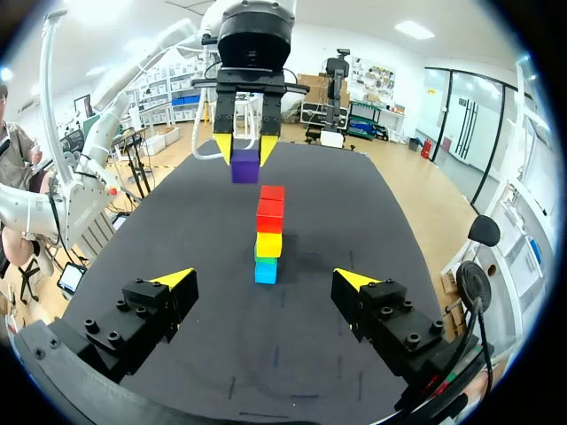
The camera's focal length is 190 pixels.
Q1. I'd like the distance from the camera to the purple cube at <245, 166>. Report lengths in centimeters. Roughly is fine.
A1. About 20 cm from the camera.

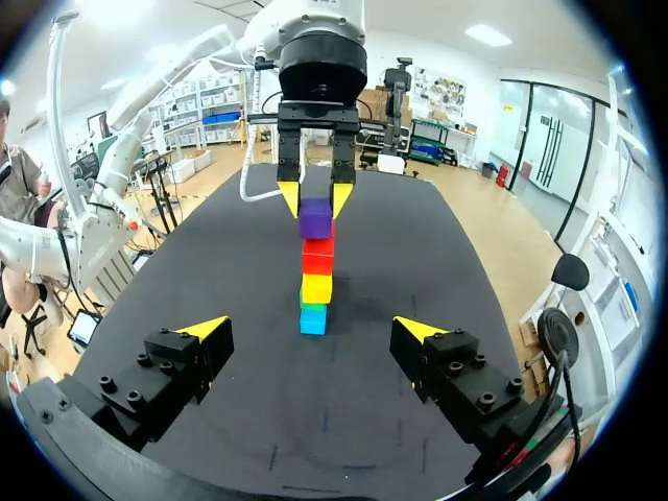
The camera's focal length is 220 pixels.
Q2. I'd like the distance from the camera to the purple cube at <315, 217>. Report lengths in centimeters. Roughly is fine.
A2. About 20 cm from the camera.

